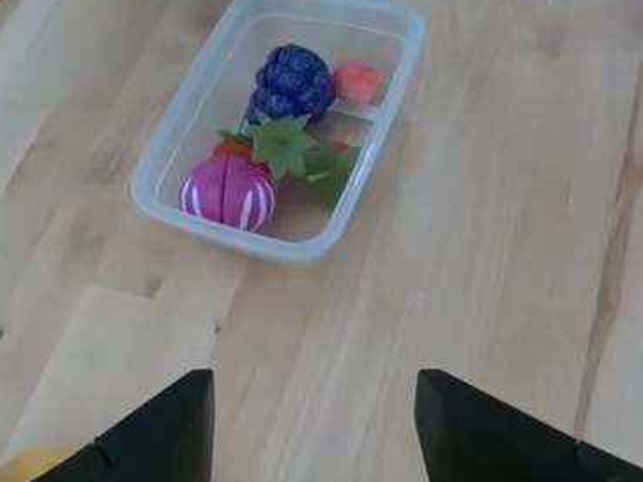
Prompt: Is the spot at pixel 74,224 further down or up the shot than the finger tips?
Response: up

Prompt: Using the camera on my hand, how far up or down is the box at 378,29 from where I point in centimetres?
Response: up: 9.1

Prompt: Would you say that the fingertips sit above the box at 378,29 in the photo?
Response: no

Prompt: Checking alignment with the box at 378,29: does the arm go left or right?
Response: right

